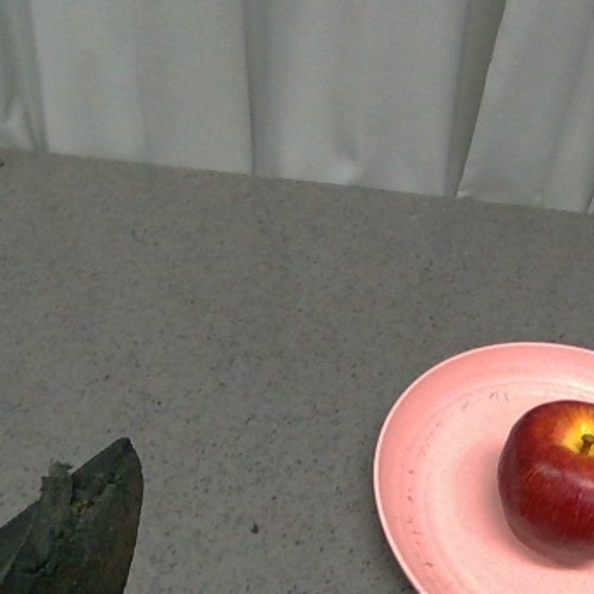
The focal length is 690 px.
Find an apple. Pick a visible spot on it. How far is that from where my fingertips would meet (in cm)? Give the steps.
Where the fingertips would meet: at (426, 462), depth ≈ 10.2 cm
Apple: at (574, 474), depth ≈ 33.1 cm
Ahead = object depth − fingertip depth = 33.1 − 10.2 = 22.9 cm
Right of the fingertips ≈ 9.5 cm
Down from the fingertips ≈ 4.8 cm
Total distance = √(ahead² + right² + down²) = √(22.9² + 9.5² + 4.8²) = 25.3 cm
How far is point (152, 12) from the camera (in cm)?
58.3
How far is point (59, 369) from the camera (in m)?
0.462
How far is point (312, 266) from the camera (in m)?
0.570
